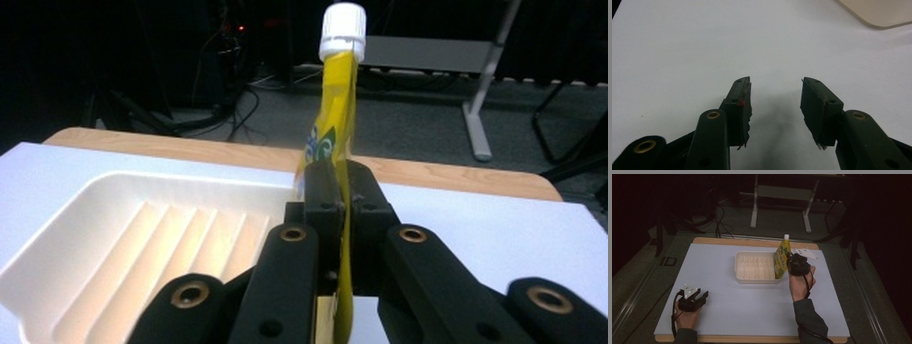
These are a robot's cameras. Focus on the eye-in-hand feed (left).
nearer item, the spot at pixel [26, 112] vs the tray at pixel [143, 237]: The tray at pixel [143, 237]
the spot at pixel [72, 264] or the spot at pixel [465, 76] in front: The spot at pixel [72, 264]
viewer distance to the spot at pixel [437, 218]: 363 mm
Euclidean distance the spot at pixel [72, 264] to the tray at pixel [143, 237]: 58 mm
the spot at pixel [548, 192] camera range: 413 mm
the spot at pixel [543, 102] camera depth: 1605 mm
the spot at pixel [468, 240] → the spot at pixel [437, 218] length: 39 mm
